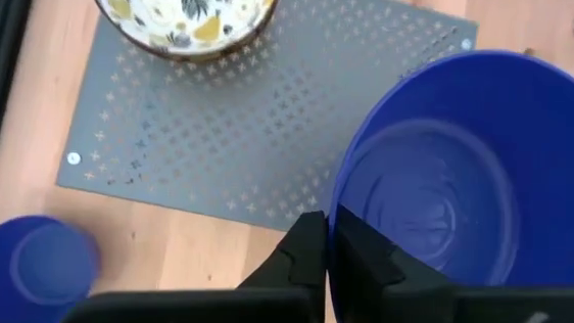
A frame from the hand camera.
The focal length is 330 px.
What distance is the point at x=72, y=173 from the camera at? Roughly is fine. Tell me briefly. 25 cm, roughly.
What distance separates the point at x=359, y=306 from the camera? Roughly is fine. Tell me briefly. 7 cm from the camera.
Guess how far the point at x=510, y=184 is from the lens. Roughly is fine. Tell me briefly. Its depth is about 15 cm.
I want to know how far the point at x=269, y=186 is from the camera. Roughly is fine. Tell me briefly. Around 26 cm.
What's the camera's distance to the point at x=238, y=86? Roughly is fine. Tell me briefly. 27 cm from the camera.
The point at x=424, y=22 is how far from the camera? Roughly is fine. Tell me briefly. It's 29 cm away.
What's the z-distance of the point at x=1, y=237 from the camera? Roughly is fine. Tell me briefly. I'd estimate 34 cm.
